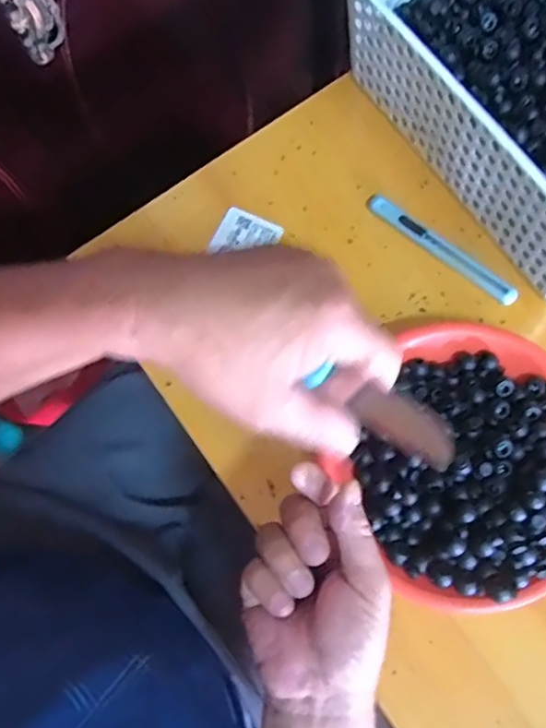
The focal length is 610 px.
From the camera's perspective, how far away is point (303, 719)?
31.0cm

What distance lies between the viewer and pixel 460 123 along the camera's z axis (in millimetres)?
421

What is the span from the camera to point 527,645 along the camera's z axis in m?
0.394

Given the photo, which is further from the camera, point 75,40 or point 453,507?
point 75,40

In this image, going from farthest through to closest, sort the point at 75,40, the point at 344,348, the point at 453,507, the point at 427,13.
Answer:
the point at 75,40 > the point at 427,13 > the point at 453,507 > the point at 344,348

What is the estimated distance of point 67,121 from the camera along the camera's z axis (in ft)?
2.065

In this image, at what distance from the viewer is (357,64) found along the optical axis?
19.81 inches

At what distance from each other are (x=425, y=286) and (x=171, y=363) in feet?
0.873

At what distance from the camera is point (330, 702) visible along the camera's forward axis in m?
0.307

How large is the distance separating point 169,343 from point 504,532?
10.17 inches

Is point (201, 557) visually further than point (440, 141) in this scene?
Yes

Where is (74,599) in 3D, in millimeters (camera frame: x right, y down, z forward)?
(-127, 151, 386)

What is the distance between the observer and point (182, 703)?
0.340m

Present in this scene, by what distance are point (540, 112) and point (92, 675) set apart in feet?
1.538

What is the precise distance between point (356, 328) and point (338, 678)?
0.184 meters

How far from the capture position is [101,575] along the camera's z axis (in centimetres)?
43.2

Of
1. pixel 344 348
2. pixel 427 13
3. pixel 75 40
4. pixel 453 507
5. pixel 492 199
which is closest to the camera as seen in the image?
pixel 344 348

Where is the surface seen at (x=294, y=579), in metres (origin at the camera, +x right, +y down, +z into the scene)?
(0.012, 0.121, 0.332)

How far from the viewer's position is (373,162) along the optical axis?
1.686 feet

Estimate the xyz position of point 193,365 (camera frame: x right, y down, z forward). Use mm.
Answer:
(-35, 1, 275)

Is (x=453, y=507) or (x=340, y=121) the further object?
(x=340, y=121)

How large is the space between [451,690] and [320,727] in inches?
5.19

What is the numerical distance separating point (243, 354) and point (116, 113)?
0.473 m
